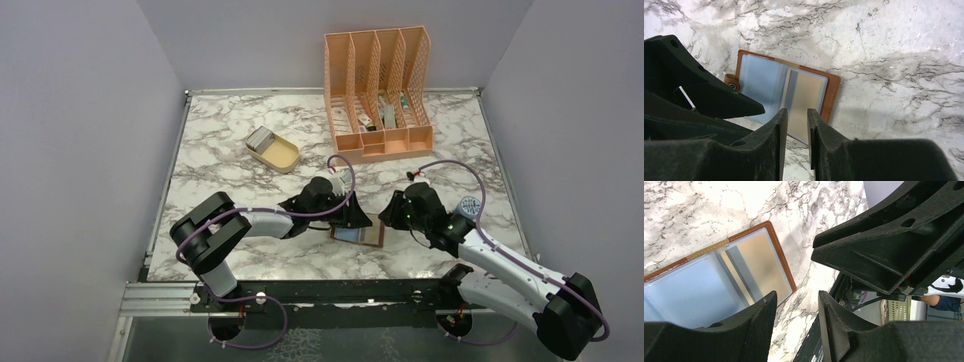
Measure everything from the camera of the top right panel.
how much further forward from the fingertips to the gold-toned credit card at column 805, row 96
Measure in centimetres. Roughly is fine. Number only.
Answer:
5
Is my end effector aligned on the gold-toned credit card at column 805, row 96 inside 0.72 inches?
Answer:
no
